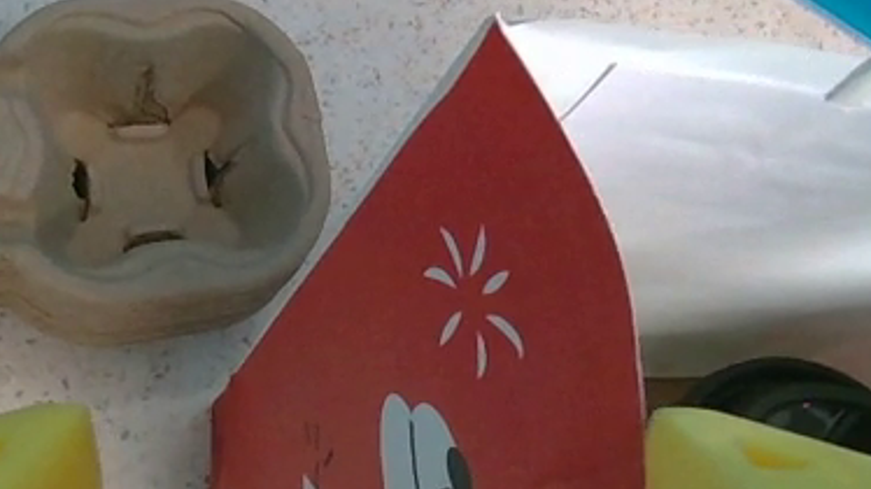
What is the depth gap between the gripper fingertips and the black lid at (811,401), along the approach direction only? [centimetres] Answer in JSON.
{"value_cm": 12.2}
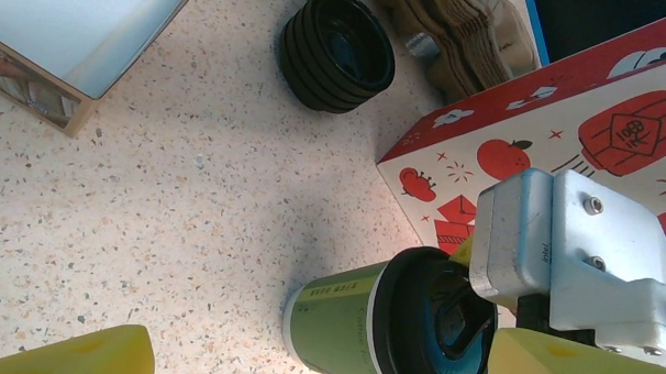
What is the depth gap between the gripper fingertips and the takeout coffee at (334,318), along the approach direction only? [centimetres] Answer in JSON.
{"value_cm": 11.5}
